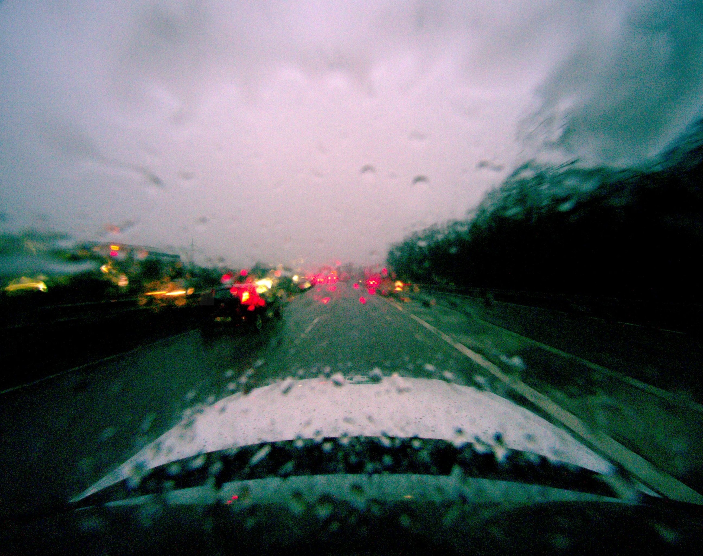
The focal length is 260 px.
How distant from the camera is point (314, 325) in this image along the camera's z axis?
8.62 metres

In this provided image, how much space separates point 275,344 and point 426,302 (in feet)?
53.6

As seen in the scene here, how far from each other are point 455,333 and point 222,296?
19.4 ft

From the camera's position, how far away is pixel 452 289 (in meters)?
28.9

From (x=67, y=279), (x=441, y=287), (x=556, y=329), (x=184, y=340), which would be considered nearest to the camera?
(x=184, y=340)

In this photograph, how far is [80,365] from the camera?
5018mm

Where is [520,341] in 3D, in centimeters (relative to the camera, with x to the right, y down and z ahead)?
(387, 150, 620)

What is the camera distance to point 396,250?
830 inches

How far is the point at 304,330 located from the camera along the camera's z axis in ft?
25.4

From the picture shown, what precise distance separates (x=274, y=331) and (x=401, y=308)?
14.4m

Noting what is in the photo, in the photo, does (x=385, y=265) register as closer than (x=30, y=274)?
Yes

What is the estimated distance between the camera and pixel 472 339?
6250 millimetres

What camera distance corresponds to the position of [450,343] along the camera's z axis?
6025mm

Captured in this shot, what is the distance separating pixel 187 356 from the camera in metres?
5.76

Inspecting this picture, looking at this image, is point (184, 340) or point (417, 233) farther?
point (417, 233)

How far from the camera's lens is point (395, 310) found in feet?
68.9

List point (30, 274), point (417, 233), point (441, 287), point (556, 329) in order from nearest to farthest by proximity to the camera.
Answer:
point (556, 329) → point (417, 233) → point (441, 287) → point (30, 274)

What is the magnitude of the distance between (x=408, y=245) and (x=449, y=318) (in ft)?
40.2

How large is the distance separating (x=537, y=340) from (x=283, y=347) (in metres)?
5.80

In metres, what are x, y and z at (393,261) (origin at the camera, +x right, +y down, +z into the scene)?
(2.98, -1.20, 21.18)

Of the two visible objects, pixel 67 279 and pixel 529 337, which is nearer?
pixel 529 337

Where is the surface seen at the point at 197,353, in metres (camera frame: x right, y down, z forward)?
(-3.59, 1.72, 5.92)

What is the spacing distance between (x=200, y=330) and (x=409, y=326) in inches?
662
